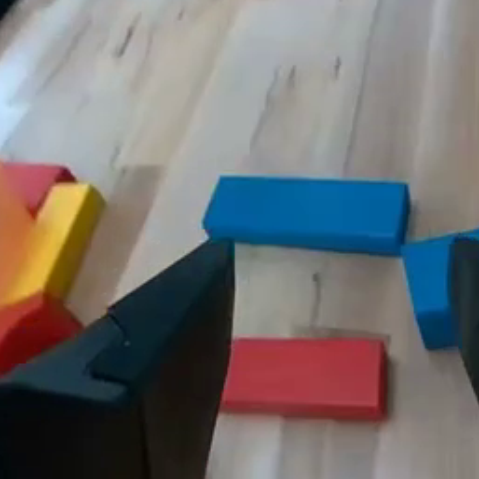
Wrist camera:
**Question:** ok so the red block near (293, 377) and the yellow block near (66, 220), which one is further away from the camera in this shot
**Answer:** Looks like the yellow block.

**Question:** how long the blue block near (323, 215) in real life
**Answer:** Estimated 9.1 centimetres.

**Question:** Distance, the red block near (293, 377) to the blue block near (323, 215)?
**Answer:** Around 7.1 centimetres.

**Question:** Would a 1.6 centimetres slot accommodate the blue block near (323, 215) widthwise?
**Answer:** no

